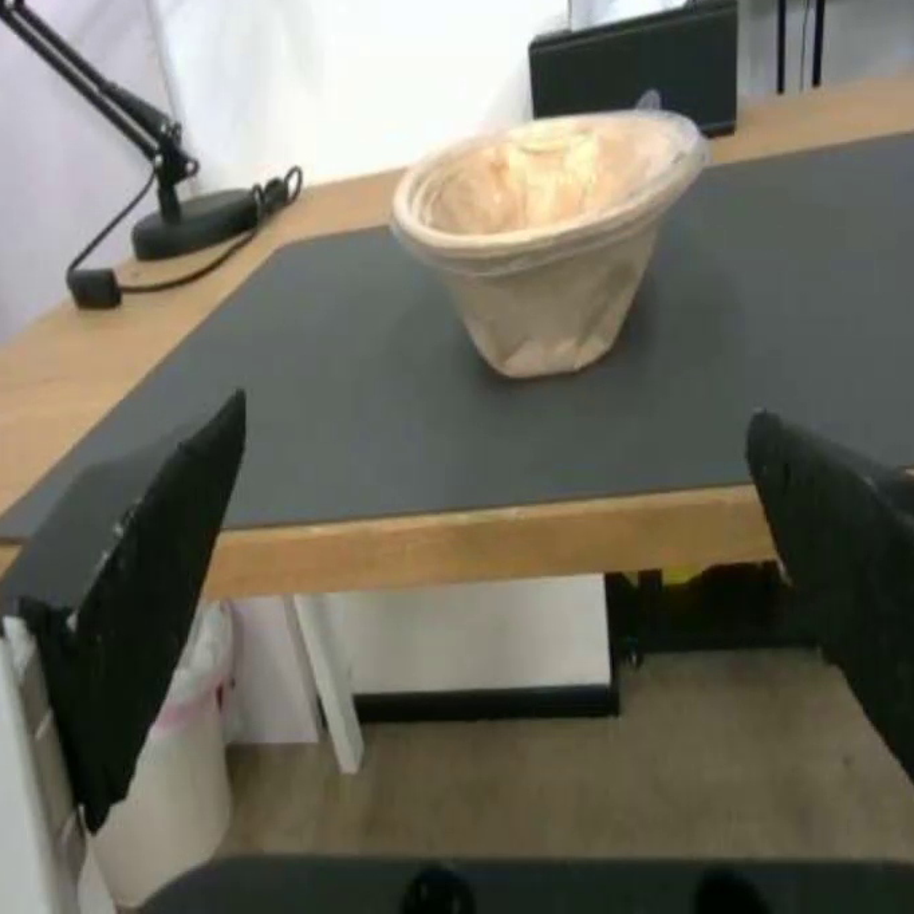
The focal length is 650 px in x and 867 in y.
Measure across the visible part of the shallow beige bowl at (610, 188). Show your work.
True size ≈ 13.3 cm
Edges: (452, 301), (696, 127)
Apparent size = √((696 - 452)² + (301 - 127)²) = 300 px
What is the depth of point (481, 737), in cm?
114.8
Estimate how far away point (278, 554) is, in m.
0.27
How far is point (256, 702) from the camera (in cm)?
121.5
